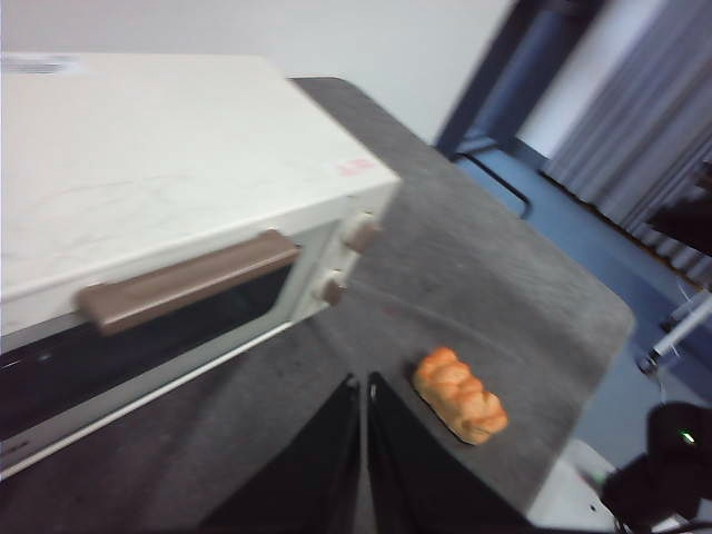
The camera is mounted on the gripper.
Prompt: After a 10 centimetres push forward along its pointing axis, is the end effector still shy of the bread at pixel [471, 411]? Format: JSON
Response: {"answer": true}

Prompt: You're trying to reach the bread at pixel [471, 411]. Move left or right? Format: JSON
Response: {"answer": "right"}

